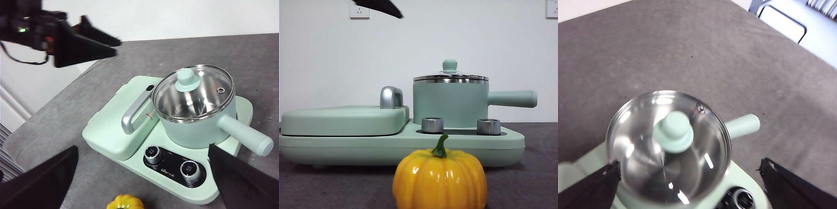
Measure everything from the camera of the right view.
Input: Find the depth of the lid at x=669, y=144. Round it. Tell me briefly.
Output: Roughly 25 centimetres.
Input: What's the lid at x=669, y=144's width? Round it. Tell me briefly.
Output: roughly 15 centimetres
